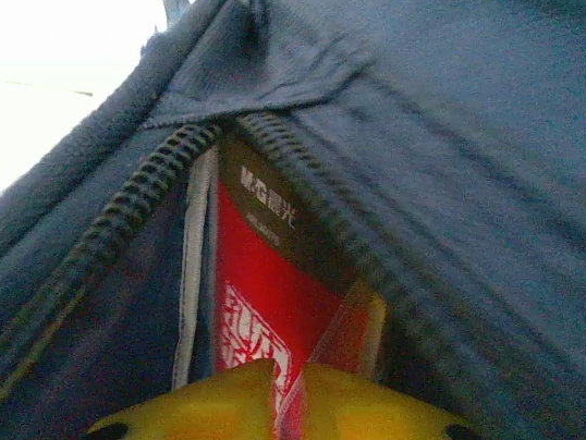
Given the point at (282, 374) and the point at (443, 431), the farther one from the lens is the point at (282, 374).
The camera sees the point at (75, 178) at a depth of 7.8 cm.
The camera is separated from the red packet at (265, 302) by 11.3 cm.
Of the point at (96, 73) and the point at (255, 385), the one with the larger depth is the point at (96, 73).
Along the camera's viewing axis, the point at (273, 351) is 11.5 cm out.
Along the camera's viewing axis, the point at (276, 321) is 11.3 cm out.
